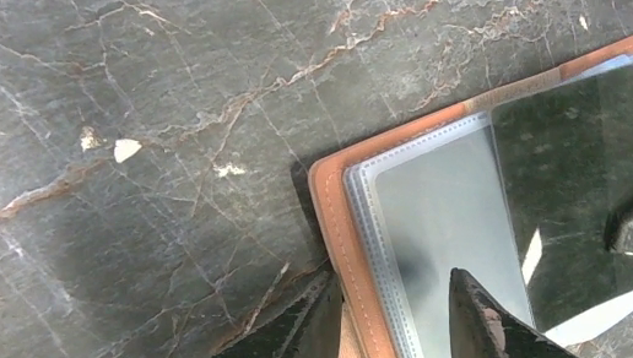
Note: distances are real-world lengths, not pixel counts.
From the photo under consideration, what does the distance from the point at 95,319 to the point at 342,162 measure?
0.072 metres

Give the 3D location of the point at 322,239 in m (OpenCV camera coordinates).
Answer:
(0.002, 0.017, 0.151)

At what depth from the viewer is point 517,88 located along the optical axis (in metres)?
0.177

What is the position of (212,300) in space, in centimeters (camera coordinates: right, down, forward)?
(-2.6, 3.1, 13.9)

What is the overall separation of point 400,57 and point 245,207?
0.063m

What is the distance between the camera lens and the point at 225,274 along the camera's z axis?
14.0cm

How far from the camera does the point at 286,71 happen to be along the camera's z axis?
0.144m

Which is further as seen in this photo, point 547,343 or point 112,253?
point 112,253

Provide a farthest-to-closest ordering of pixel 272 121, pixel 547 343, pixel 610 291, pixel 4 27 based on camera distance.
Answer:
pixel 610 291 → pixel 272 121 → pixel 4 27 → pixel 547 343

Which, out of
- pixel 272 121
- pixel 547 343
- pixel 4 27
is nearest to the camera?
pixel 547 343

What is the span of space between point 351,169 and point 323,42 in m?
0.035

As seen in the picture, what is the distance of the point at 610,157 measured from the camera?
0.164 meters

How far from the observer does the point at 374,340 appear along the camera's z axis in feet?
0.502

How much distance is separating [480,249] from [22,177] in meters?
0.124

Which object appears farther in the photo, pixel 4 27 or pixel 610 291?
pixel 610 291

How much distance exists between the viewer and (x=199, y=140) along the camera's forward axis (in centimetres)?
13.6

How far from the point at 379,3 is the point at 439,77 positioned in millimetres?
29

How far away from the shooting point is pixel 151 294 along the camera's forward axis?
5.25 inches

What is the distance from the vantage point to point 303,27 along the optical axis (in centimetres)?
14.6

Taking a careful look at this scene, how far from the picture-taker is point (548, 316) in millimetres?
177

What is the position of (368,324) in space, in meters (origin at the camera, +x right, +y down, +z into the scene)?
(0.015, 0.043, 0.152)

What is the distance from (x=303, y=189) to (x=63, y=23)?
0.066m
